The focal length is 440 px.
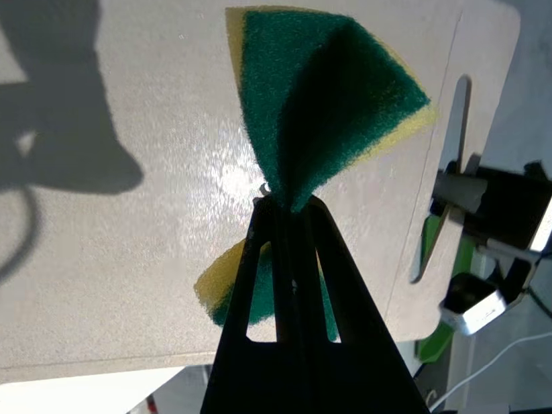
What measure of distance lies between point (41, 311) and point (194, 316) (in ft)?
0.288

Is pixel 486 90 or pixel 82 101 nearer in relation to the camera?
pixel 82 101

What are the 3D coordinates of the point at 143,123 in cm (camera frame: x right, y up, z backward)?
(-6.9, 4.3, -22.4)

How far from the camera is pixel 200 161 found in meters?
0.245

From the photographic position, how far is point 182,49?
0.225m

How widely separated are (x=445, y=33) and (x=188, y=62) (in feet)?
0.598

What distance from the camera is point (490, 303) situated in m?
0.359

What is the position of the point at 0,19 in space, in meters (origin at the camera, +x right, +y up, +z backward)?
(-0.117, 0.080, -0.181)

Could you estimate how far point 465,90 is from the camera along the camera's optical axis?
1.082 ft

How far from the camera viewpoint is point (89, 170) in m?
0.215

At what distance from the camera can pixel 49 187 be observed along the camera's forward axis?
0.679ft

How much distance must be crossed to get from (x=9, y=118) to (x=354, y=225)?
219 millimetres

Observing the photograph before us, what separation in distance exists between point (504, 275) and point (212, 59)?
0.287 meters

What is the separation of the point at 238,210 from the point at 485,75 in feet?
0.703

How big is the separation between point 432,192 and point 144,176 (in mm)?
222

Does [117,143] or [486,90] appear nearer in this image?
[117,143]

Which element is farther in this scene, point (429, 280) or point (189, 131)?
point (429, 280)

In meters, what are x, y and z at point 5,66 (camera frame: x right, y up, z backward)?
(-0.119, 0.062, -0.186)

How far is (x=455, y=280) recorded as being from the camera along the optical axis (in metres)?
0.381

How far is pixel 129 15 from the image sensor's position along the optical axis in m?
0.207

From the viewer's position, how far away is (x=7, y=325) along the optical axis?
211 mm
